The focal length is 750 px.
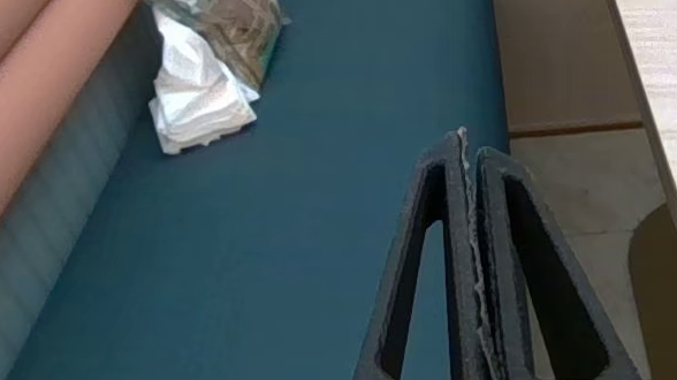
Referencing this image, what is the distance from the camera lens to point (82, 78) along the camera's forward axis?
92.5 centimetres

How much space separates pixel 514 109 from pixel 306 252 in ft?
3.231

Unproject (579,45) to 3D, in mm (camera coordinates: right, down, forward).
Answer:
(524, -312, 1553)

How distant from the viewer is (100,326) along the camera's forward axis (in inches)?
32.37

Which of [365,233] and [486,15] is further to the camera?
[486,15]

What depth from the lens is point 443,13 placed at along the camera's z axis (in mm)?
1212

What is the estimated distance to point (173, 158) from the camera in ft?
3.416

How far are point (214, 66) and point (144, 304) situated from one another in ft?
1.260

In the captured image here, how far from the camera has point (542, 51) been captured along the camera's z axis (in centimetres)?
157.4

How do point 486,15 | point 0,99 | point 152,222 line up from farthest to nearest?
point 486,15
point 152,222
point 0,99

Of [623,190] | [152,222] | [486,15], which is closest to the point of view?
[152,222]

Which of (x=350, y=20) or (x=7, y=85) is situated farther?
(x=350, y=20)

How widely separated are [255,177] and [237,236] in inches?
4.36

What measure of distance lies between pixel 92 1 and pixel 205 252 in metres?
0.350

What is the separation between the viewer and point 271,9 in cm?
120.1

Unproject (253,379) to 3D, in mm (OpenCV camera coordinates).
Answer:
(-78, 182, 721)

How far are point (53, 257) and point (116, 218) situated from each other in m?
0.090

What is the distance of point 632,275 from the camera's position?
1280 millimetres

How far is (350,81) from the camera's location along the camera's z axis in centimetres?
110.3

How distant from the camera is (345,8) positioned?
1291mm

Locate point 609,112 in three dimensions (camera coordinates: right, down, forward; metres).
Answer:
(0.630, -0.180, 1.657)

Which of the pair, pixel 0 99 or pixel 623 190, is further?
pixel 623 190

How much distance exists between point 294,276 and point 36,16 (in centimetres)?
41.4
